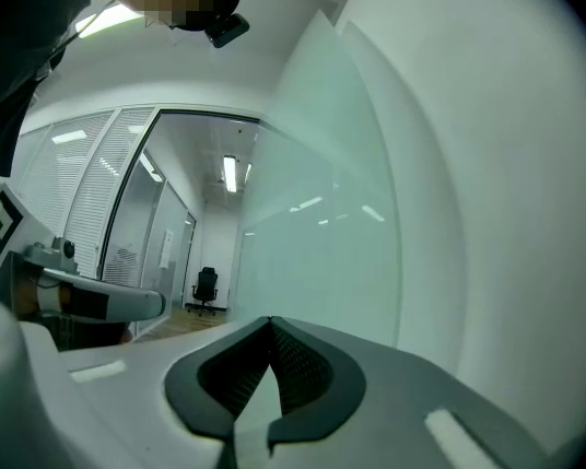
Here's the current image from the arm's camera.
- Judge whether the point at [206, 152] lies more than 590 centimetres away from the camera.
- No
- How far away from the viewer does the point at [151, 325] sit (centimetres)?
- 154.7 centimetres
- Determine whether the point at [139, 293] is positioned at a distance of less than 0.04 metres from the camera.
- No
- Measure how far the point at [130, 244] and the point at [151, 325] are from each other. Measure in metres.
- 1.196 metres
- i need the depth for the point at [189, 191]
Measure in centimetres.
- 264.8 centimetres
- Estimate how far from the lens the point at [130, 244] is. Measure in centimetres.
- 120.6 centimetres
